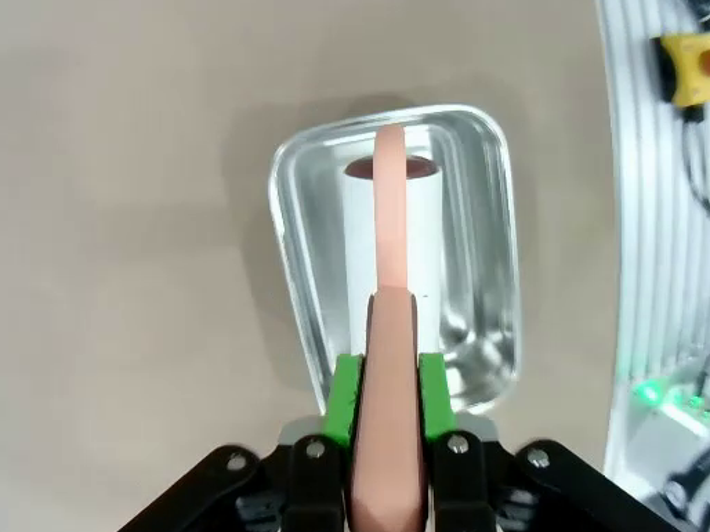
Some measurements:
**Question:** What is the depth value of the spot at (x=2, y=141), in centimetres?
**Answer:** 25.6 cm, roughly.

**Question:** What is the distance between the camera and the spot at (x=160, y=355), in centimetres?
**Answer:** 31.4 cm or so.

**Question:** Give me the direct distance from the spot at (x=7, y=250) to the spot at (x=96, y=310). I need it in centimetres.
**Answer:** Straight line: 7.4 cm.

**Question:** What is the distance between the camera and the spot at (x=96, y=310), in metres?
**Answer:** Estimated at 0.297 m.

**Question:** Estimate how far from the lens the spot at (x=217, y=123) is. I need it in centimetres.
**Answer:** About 27.9 cm.

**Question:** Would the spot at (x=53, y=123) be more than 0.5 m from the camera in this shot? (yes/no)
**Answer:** no

